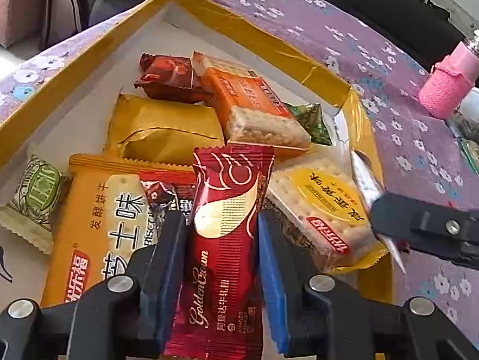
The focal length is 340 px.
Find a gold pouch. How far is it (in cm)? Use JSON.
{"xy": [153, 131], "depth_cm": 18.9}
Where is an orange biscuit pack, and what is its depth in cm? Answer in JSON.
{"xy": [117, 199], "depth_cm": 14.8}
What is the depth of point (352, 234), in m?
0.171
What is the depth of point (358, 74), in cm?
45.0
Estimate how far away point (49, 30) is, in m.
1.281
